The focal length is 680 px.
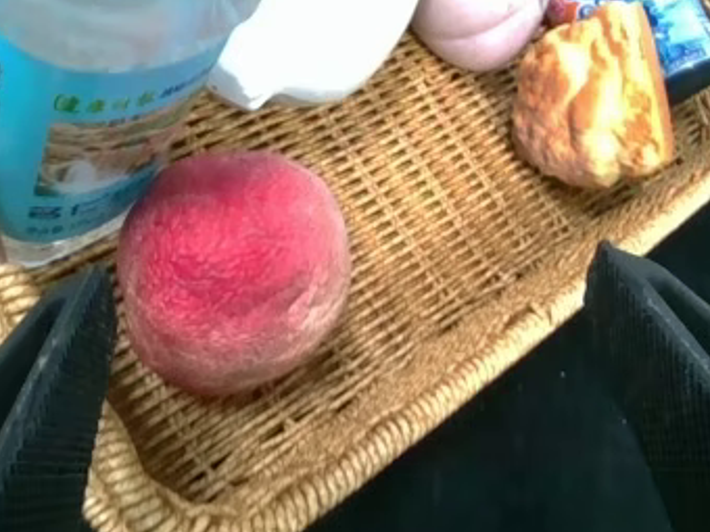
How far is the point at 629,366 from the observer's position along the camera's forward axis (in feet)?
0.372

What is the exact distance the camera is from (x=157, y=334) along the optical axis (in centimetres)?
17.7

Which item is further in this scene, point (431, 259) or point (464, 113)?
point (464, 113)

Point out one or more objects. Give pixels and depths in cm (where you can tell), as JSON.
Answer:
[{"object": "red-pink peach", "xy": [237, 268], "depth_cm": 17.7}, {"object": "water bottle", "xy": [59, 74]}]

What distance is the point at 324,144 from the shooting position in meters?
0.275

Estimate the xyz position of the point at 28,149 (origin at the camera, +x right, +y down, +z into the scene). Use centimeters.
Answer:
(-6.9, -2.5, 13.9)

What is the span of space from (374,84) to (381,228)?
6.9 centimetres

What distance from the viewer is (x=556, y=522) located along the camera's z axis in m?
0.270

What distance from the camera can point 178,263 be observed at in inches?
6.88

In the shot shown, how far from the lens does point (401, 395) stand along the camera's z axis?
0.195 meters

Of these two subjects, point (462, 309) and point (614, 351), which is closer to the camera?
point (614, 351)

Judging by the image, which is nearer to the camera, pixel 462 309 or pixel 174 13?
pixel 174 13

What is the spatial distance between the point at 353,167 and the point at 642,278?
0.579 feet

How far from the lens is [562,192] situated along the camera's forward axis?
32.3 centimetres

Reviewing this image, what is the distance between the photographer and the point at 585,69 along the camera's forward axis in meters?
0.288

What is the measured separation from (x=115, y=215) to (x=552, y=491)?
20.1 cm

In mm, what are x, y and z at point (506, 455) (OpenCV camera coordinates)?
(60, 76, 271)

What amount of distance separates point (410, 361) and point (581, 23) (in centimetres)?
16.1
